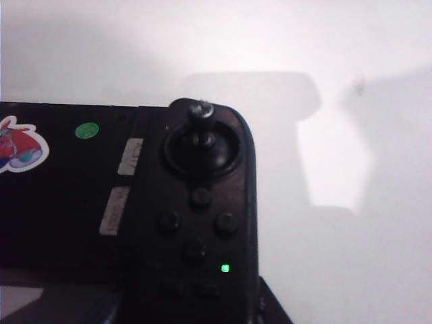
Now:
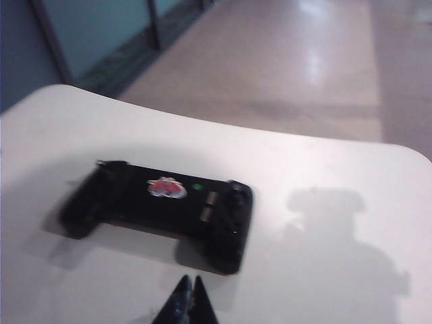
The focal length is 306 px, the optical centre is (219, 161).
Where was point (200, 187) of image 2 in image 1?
[95, 130]
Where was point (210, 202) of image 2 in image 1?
[130, 169]
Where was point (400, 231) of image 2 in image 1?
out of view
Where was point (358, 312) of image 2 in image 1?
out of view
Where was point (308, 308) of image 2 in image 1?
out of view
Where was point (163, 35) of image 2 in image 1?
out of view
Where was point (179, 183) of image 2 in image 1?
[32, 127]
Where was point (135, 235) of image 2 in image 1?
out of view
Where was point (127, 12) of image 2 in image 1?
out of view
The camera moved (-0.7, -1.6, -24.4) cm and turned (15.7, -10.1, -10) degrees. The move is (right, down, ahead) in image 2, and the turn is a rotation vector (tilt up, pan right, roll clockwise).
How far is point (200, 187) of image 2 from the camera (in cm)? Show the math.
Match in image 1: (95, 130)
Lens distortion: small
With the camera's turn undone = (95, 130) rotated by (-15.7, 10.1, 10) degrees = (154, 198)
Parallax in x = 154 - 200 = -46 px
Pixels from centre = 154 - 219 = -65 px
Depth = (focal length * move right - pixels from centre * move ahead) / parallax = (306 * (-0.7) - (-65) * (-24.4)) / (-46) = (-214.2 - 1586) / (-46) = -1800.2 / (-46) = 39.1 cm
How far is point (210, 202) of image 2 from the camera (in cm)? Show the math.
Match in image 1: (130, 169)
Lens distortion: small
With the camera's turn undone = (130, 169) rotated by (-15.7, 10.1, 10) degrees = (177, 242)
Parallax in y = 242 - 202 = 40 px
Pixels from centre = 242 - 161 = 81 px
Depth = (focal length * move down - pixels from centre * move ahead) / parallax = (306 * (-1.6) - 81 * (-24.4)) / 40 = (-489.6 - (-1976.4)) / 40 = 1486.8 / 40 = 37.2 cm
